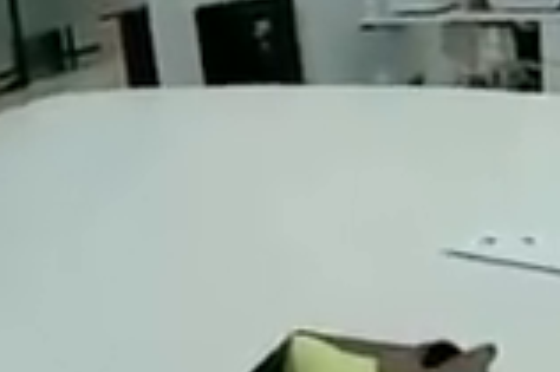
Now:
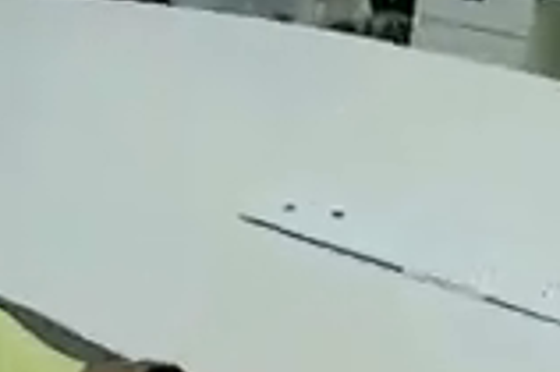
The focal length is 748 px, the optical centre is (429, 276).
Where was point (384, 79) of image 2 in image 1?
[529, 124]
